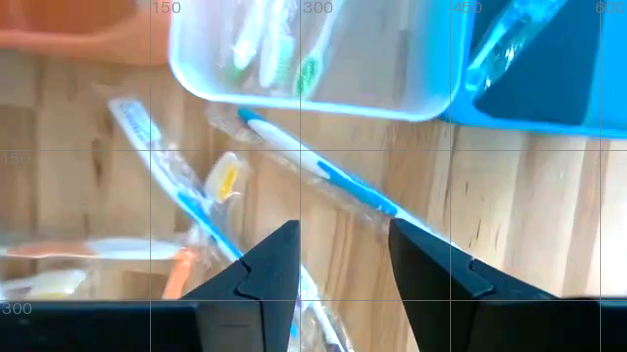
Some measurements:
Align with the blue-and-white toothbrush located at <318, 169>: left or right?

left

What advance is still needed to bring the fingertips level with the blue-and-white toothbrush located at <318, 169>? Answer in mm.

95 mm

